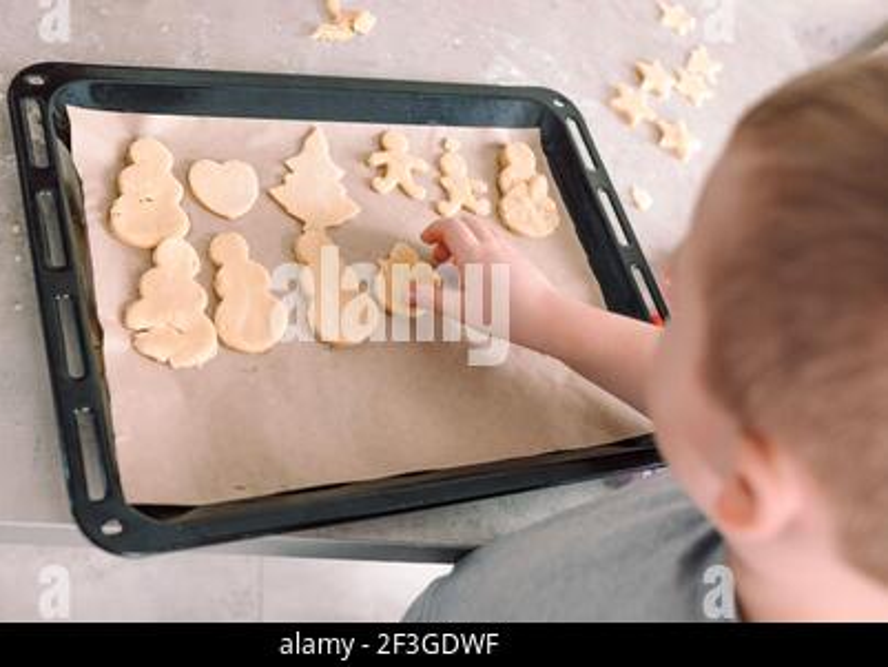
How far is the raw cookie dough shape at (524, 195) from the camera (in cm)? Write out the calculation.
Opposite edges: (505, 141), (542, 238)
Actual span ~ 8.0 cm
Span in the image = sqrt((542 - 505)**2 + (238 - 141)**2) = 104 px
Focal length ~ 1060 px
Distance from the camera = focal length * actual span / span in the image = 1060 * 8.0 / 104 = 81.5 cm
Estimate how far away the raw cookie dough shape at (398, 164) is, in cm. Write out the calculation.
Opposite edges: (391, 128), (391, 192)
Actual span ~ 4.8 cm
Span in the image = 192 - 128 = 64 px
Distance from the camera = focal length * actual span / span in the image = 1060 * 4.8 / 64 = 79.5 cm
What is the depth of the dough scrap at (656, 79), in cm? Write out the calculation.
Opposite edges: (636, 79), (674, 79)
Actual span ~ 3.5 cm
Span in the image = 674 - 636 = 38 px
Distance from the camera = focal length * actual span / span in the image = 1060 * 3.5 / 38 = 97.6 cm
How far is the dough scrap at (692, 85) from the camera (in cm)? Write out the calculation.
Opposite edges: (678, 71), (708, 99)
Actual span ~ 3.9 cm
Span in the image = sqrt((708 - 678)**2 + (99 - 71)**2) = 41 px
Distance from the camera = focal length * actual span / span in the image = 1060 * 3.9 / 41 = 100.8 cm
